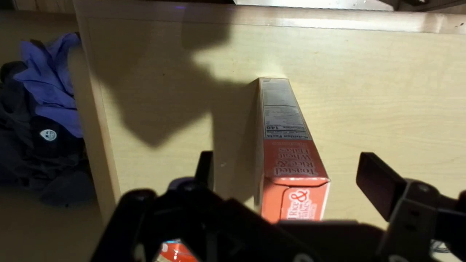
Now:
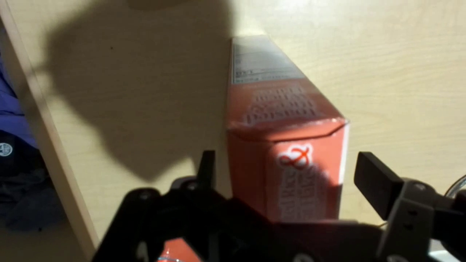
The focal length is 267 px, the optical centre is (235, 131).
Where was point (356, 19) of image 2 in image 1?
[359, 75]
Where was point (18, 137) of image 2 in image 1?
[63, 126]
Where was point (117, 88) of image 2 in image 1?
[162, 104]
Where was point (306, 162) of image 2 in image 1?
[305, 198]
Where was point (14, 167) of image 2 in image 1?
[55, 150]
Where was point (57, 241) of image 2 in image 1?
[81, 218]
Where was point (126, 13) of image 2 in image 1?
[180, 50]
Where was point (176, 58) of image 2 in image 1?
[213, 87]
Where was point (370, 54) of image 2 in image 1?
[368, 102]
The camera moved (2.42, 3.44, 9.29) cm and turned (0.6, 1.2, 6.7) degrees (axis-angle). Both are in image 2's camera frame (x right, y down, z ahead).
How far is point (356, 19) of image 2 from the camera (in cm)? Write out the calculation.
Same point in image 1: (359, 75)
Lens distortion: small
With the camera's turn undone = (359, 75) rotated by (-0.6, -1.2, -6.7) degrees = (345, 65)
Shift in y = 65 − 19 = 46 px
Pixels from centre = 65 − 131 = -66 px
Depth = (focal length × move down − pixels from centre × move ahead) / shift = (267 × 3.44 − (-66) × 9.29) / 46 = (918.48 − (-613.14)) / 46 = 1531.62 / 46 = 33.3 cm
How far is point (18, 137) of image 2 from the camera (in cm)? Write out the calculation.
Same point in image 1: (63, 126)
Lens distortion: small
With the camera's turn undone = (63, 126) rotated by (-0.6, -1.2, -6.7) degrees = (56, 149)
Shift in x = 56 − 18 = 38 px
Pixels from centre = 56 − 235 = -179 px
Depth = (focal length × move right − pixels from centre × move ahead) / shift = (267 × 2.42 − (-179) × 9.29) / 38 = (646.14 − (-1662.91)) / 38 = 2309.05 / 38 = 60.8 cm
